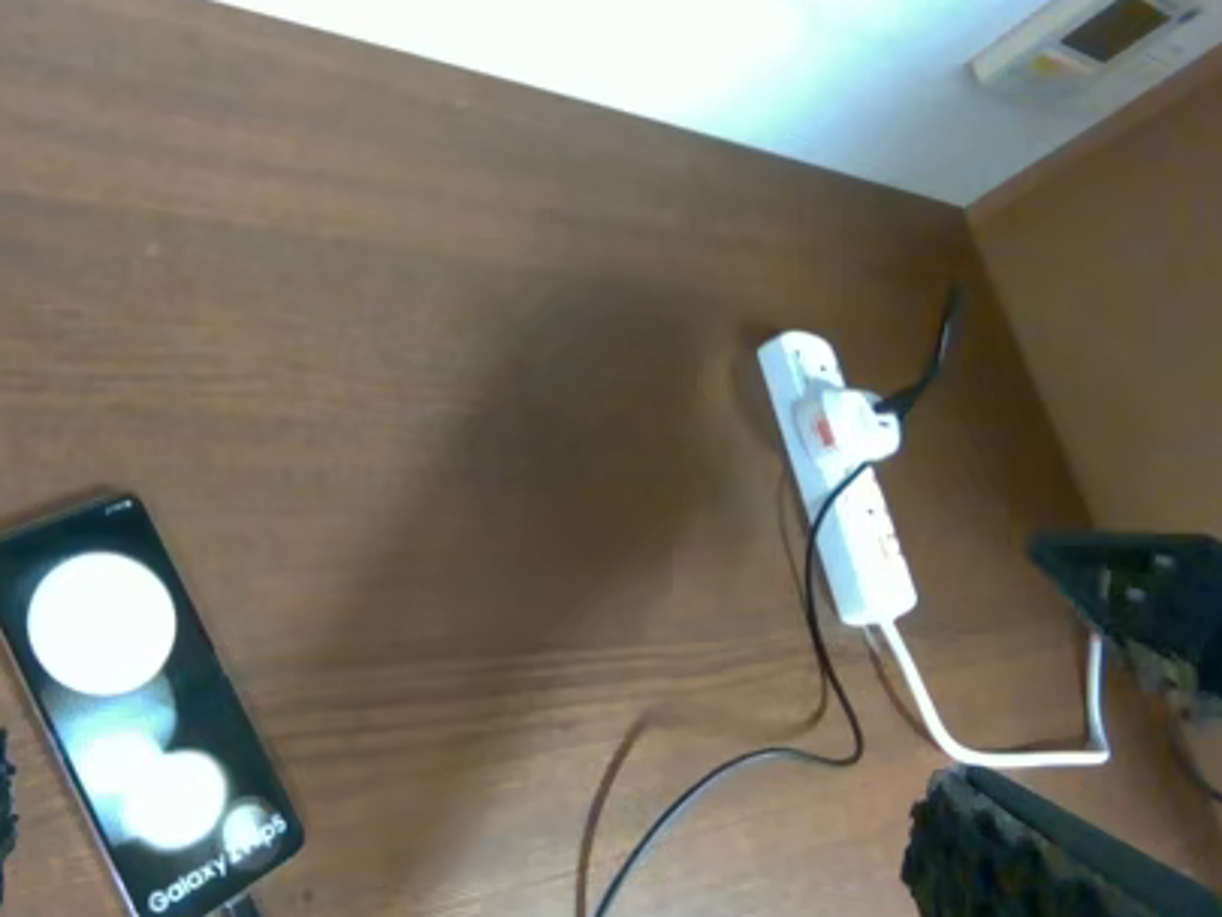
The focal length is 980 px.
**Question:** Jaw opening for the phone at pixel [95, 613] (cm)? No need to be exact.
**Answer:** 7 cm

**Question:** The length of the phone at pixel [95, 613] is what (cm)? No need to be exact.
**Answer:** 17 cm

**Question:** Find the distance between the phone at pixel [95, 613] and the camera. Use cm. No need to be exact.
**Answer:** 38 cm

